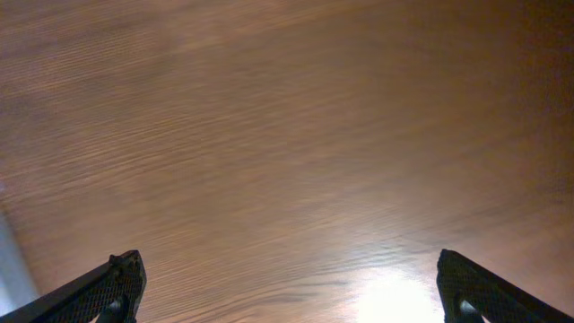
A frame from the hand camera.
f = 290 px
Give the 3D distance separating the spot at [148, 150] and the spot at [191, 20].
Roughly 5.4 inches

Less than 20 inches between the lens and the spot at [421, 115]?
Yes

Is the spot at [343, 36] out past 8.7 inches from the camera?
Yes

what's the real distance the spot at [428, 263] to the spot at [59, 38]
Roughly 17.3 inches

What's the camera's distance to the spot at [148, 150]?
Roughly 11.3 inches

